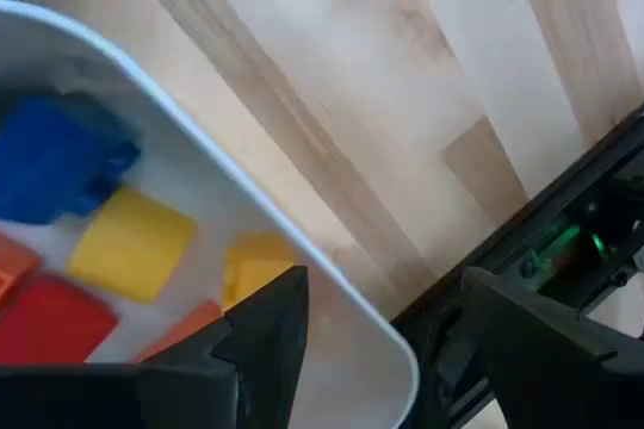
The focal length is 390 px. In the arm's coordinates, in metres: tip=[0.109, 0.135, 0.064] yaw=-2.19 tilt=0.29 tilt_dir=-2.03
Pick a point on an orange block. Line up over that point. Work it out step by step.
Orange block: at (1, 261)
Spot straight below the gripper: (336, 207)
Error right in the picture ~ -0.119 m
Error up in the picture ~ -0.002 m
Picture right, in the arm's axes = (cos(yaw), sin(yaw)) = (cos(-2.19), sin(-2.19)) = (-0.580, -0.814)
Picture up, in the arm's axes = (-sin(yaw), cos(yaw)) = (0.814, -0.580)
Move = error right * picture right + error up * picture up = -0.119 * (-0.580, -0.814) + (-0.002) * (0.814, -0.580) = (0.067, 0.098) m
New position = tip + move = (0.109, 0.135) + (0.067, 0.098) = (0.176, 0.233) m
Length of the move = sqrt(0.067**2 + 0.098**2) = 0.119 m
Lined up already (within 0.02 m)? 0.119 >= 0.02, so no
